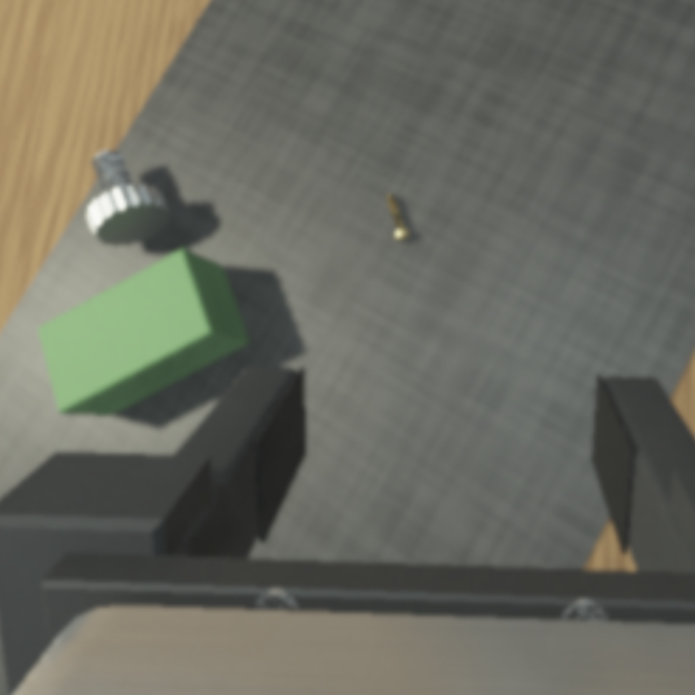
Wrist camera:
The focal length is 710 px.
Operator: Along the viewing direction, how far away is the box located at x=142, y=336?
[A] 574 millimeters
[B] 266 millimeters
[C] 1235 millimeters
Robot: B
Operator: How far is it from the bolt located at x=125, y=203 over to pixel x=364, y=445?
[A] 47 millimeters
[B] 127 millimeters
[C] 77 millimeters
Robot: B
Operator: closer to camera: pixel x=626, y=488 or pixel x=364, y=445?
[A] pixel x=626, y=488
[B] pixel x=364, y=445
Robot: A
